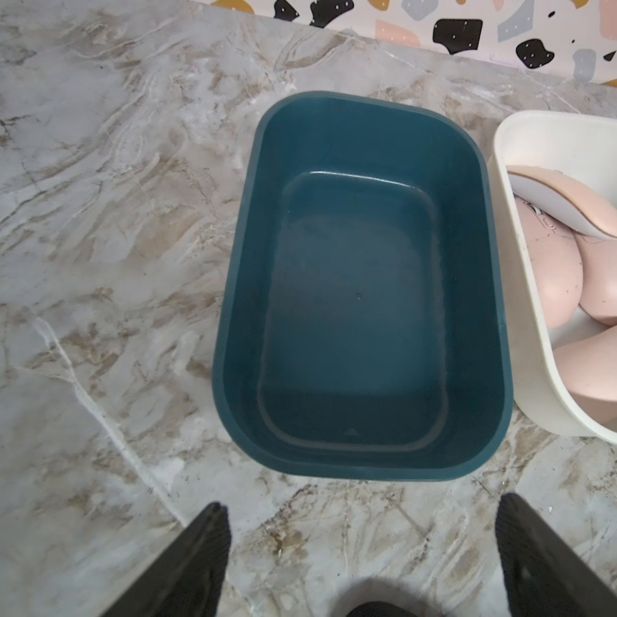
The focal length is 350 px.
> If the end effector wanted to touch the empty teal bin seen at [238, 299], how should it shift along each of its own axes? Reply in plain English.
Looks like 6.7 cm to the left, 1.0 cm up and 11.6 cm forward.
